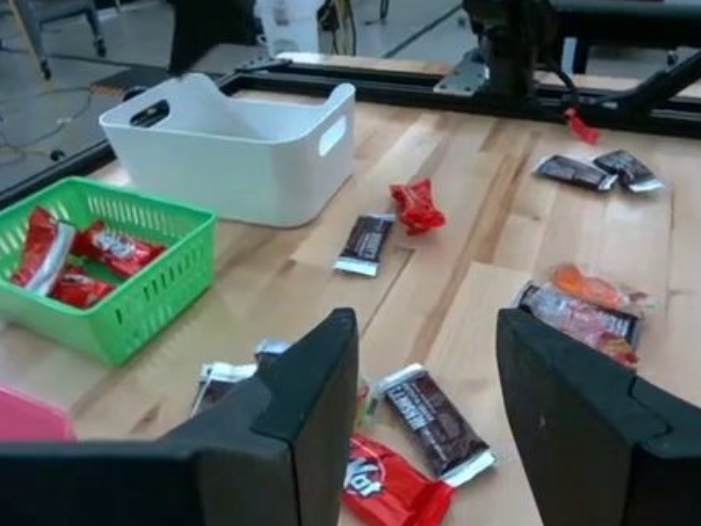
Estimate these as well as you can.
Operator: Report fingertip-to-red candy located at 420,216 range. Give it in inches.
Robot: about 11.9 inches
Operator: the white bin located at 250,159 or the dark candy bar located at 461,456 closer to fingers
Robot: the dark candy bar
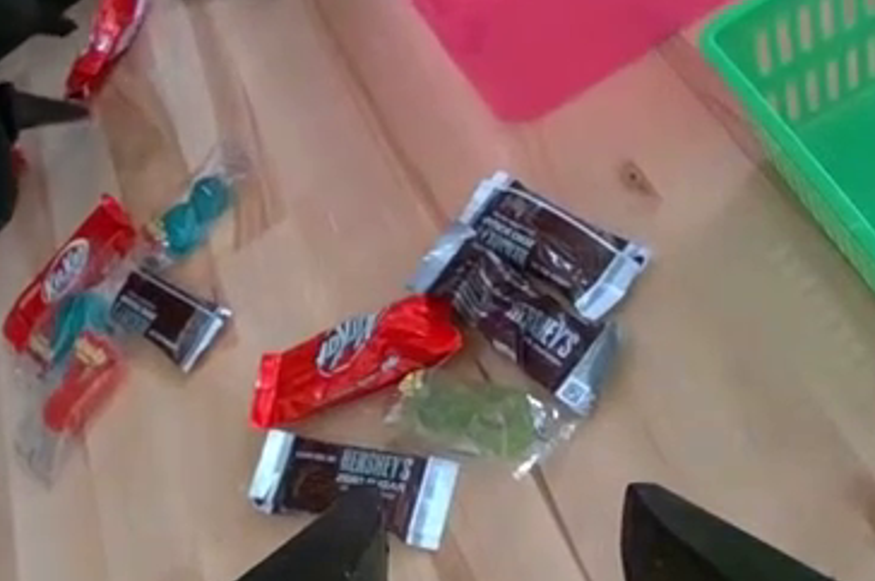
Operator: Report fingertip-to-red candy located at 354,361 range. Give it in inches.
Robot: about 7.3 inches
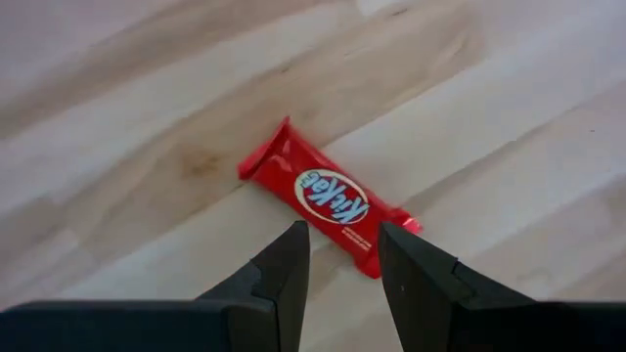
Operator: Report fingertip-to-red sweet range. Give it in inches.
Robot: about 1.9 inches
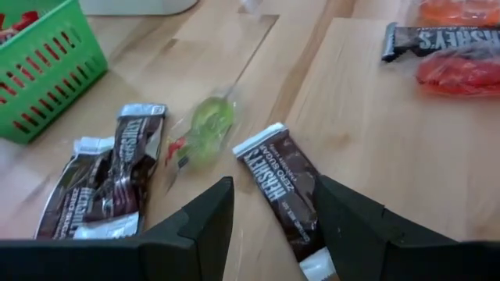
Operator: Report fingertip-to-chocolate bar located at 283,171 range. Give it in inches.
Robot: about 0.5 inches
